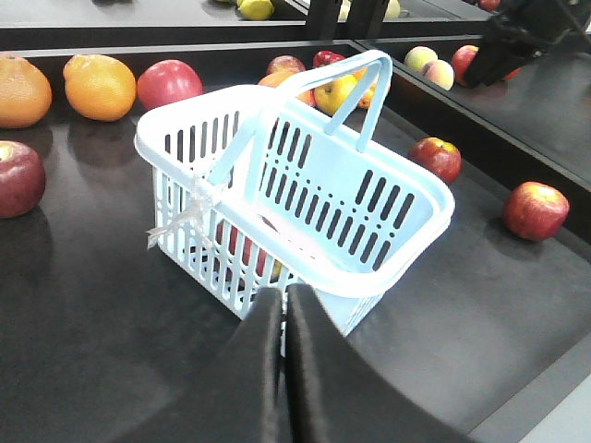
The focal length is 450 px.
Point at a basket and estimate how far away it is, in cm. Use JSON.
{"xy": [406, 217], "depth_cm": 46.6}
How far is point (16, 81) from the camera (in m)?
0.584
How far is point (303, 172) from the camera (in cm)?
53.3
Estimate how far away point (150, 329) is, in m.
0.425
